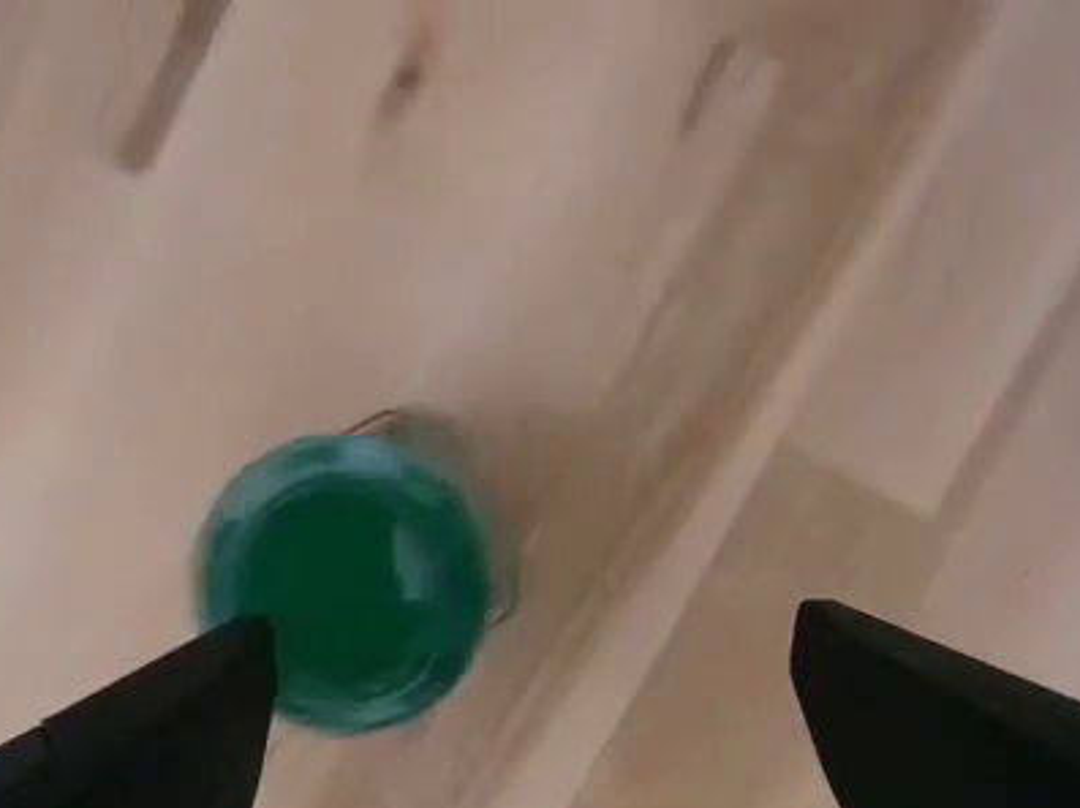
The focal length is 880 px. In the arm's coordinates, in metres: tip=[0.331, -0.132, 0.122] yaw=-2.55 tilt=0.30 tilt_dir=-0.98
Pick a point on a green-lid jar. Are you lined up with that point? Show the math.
Green-lid jar: at (352, 578)
Where the gripper would land: (489, 547)
Offset right in the image ≈ -0.023 m
Offset up in the image ≈ 0.007 m, ignoring height (the point only appears below the landing spot because of the viewpoint)
Image right, in the arm's axes = (cos(yaw), sin(yaw)) = (cos(-2.55), sin(-2.55)) = (-0.830, -0.558)
Image up, in the arm's axes = (-sin(yaw), cos(yaw)) = (0.558, -0.830)
Move = offset right × image right + offset up × image up = -0.023 × (-0.830, -0.558) + 0.007 × (0.558, -0.830) = (0.023, 0.007) m
Target = tip + move = (0.331, -0.132) + (0.023, 0.007) = (0.354, -0.125) m
Distance to move = √(0.023² + 0.007²) = 0.024 m
Lined up (within 0.02 m)? 0.024 ≥ 0.02, so no
